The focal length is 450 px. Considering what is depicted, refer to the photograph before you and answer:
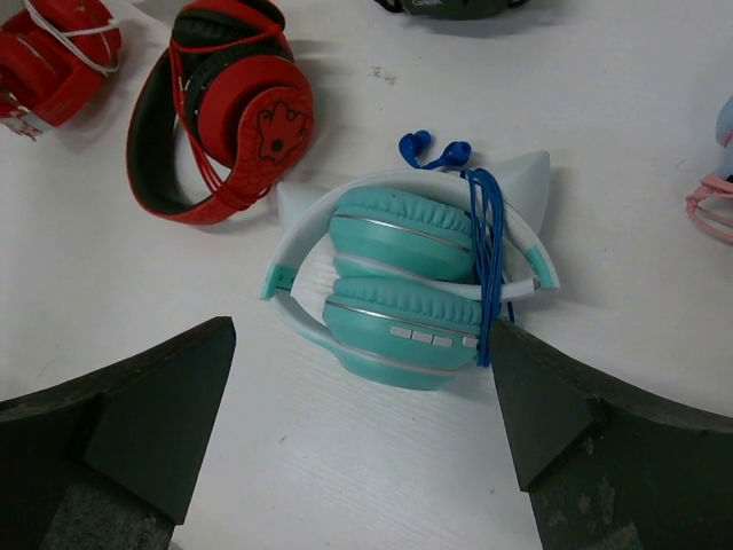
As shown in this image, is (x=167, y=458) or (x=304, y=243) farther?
(x=304, y=243)

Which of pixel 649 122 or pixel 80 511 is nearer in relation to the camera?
pixel 80 511

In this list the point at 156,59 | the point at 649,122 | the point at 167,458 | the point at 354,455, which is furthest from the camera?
the point at 156,59

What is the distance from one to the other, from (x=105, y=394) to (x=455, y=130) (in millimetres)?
270

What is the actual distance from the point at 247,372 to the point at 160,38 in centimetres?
35.7

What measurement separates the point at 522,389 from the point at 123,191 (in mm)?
443

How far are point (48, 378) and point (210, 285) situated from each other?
0.22 m

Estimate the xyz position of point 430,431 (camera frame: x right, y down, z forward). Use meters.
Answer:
(0.033, 0.098, 0.275)

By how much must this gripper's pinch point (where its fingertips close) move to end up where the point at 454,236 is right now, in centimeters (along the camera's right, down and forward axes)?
(4.5, -3.7, 7.7)

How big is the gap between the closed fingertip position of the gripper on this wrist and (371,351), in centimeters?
7.7

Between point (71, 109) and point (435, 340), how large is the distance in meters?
0.44

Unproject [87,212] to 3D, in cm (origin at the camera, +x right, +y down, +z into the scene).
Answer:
(-29.5, -6.1, 45.5)

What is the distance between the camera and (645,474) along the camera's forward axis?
0.207ft

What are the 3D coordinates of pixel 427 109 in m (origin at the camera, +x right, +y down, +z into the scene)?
(0.036, -0.114, 0.314)

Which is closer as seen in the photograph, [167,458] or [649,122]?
[167,458]

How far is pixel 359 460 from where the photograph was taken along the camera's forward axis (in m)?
0.29

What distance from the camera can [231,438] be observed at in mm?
334

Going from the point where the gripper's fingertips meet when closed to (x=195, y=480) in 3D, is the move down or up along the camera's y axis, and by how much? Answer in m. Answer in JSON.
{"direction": "down", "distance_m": 0.038}

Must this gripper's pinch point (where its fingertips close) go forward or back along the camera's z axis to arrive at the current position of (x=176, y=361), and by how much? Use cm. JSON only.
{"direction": "back", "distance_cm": 4.0}

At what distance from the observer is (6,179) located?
532 mm

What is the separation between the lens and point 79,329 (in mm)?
429

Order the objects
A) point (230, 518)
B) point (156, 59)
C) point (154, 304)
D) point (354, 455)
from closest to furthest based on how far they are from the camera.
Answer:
point (354, 455)
point (230, 518)
point (154, 304)
point (156, 59)

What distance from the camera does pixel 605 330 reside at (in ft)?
0.80

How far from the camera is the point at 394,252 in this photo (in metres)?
0.23

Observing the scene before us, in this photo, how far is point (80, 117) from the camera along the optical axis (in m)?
0.49

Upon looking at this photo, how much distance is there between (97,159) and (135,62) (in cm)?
10.9

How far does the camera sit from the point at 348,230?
0.24 meters
